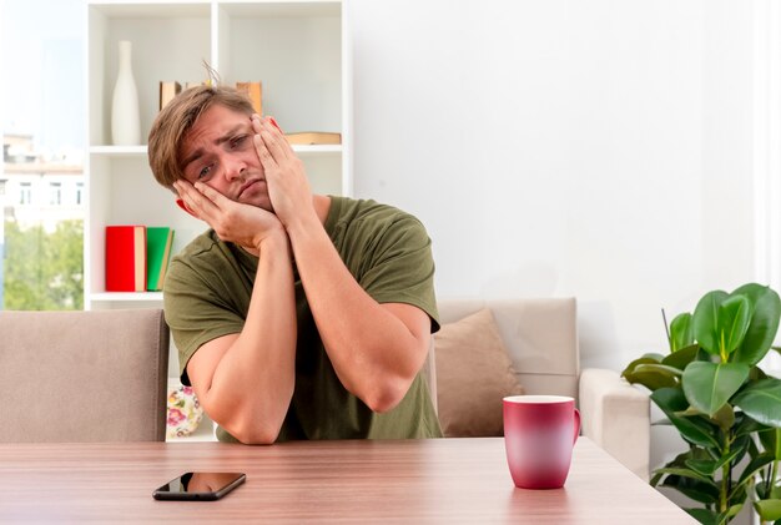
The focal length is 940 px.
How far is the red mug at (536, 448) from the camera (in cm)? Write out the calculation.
Opposite edges: (541, 395), (541, 489)
True size across the view ≈ 10.3 cm
Size in the image = 489 - 395 = 94 px
Distance = focal length × true size / size in the image = 940 × 10.3 / 94 = 103.0 cm
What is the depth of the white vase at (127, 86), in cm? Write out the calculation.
Opposite edges: (125, 40), (125, 145)
True size across the view ≈ 38.0 cm
Size in the image = 145 - 40 = 105 px
Distance = focal length × true size / size in the image = 940 × 38.0 / 105 = 340.2 cm
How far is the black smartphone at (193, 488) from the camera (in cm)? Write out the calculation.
Opposite edges: (159, 486), (239, 486)
True size across the view ≈ 8.6 cm
Size in the image = 239 - 159 = 80 px
Distance = focal length × true size / size in the image = 940 × 8.6 / 80 = 101.0 cm
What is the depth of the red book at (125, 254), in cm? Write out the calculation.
Opposite edges: (126, 225), (125, 292)
True size across the view ≈ 24.1 cm
Size in the image = √((126 - 125)² + (292 - 225)²) = 67 px
Distance = focal length × true size / size in the image = 940 × 24.1 / 67 = 338.1 cm
